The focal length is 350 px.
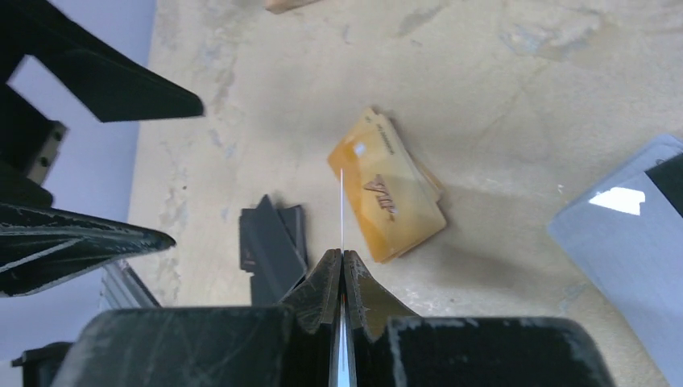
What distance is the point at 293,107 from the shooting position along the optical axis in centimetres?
31.7

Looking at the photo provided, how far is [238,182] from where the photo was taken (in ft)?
1.232

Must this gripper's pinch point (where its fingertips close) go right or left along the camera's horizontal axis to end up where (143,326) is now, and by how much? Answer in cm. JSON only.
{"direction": "left", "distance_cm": 1.7}

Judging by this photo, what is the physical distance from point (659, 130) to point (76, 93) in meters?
0.305

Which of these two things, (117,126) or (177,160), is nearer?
(177,160)

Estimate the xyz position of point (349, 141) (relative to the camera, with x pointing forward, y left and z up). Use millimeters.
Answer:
(253, -1, 41)

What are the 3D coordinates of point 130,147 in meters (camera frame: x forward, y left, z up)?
(0.668, 0.418, 0.097)

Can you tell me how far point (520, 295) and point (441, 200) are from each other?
68mm

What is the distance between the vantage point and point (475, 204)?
7.87 inches

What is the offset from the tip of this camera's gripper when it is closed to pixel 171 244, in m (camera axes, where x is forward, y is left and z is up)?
(0.027, 0.087, 0.003)

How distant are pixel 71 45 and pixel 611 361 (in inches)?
12.25

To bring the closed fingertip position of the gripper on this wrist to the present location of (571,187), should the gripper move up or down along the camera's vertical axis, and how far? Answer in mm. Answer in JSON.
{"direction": "up", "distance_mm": 31}

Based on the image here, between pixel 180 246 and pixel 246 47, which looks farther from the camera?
pixel 180 246

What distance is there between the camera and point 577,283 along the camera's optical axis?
0.165 meters

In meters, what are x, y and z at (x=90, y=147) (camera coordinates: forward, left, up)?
(0.621, 0.462, 0.092)

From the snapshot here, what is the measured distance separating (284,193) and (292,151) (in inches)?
1.56

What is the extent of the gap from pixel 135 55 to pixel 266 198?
531mm

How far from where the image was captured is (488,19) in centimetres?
19.9

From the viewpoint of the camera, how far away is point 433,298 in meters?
0.215

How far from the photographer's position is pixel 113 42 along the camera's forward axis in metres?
0.616

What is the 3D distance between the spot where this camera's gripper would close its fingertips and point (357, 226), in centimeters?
11.1

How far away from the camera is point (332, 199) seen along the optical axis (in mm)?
278

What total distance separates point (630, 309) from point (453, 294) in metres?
0.087

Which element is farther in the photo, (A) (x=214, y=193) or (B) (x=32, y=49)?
(A) (x=214, y=193)

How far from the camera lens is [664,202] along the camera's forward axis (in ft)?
0.430

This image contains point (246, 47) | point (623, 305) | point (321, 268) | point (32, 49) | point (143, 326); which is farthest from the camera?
point (246, 47)

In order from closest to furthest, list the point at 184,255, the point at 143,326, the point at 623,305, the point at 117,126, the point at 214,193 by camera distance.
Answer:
the point at 143,326
the point at 623,305
the point at 214,193
the point at 184,255
the point at 117,126
